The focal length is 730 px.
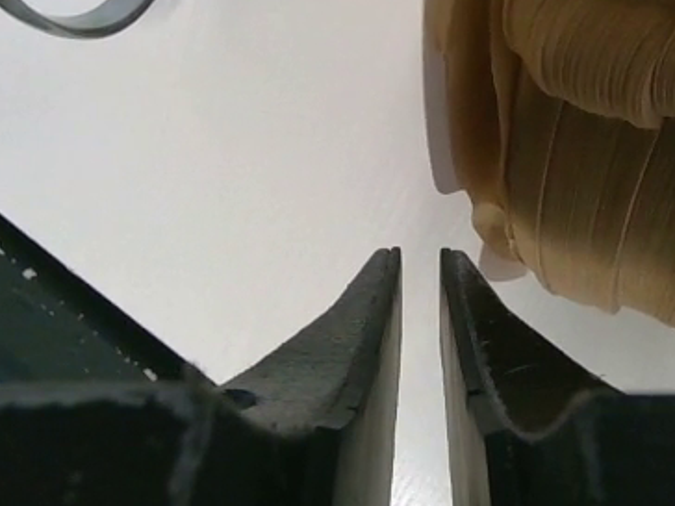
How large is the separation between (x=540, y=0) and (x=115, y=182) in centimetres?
23.2

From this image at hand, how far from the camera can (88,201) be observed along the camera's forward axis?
0.315 meters

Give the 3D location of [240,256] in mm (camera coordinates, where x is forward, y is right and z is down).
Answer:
(280, -36, 1)

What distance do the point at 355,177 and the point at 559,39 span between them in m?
0.146

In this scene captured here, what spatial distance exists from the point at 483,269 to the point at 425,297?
0.077 ft

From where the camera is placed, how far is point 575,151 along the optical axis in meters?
0.127

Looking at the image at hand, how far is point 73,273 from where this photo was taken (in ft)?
1.074

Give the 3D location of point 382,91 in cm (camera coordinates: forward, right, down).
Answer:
(24.0, 1.5, -5.4)

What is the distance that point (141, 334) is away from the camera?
0.312 meters

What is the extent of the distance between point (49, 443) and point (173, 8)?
267mm

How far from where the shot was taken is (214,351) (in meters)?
0.293

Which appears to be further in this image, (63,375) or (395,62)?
(63,375)

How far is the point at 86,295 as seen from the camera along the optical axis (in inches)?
12.77

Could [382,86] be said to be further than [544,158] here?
Yes

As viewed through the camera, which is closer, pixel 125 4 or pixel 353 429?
pixel 353 429

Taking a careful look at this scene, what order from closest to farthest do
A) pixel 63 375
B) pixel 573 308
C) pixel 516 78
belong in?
pixel 516 78, pixel 573 308, pixel 63 375

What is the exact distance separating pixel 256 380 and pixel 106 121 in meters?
0.243

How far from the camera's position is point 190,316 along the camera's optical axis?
0.296 metres

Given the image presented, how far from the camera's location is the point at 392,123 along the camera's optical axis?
24.1 centimetres

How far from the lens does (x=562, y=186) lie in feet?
0.435

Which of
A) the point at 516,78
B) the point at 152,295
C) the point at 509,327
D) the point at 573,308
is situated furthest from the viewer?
the point at 152,295

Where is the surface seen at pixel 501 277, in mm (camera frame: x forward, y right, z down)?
(229, 52, 8)

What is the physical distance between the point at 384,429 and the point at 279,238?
16.3 cm
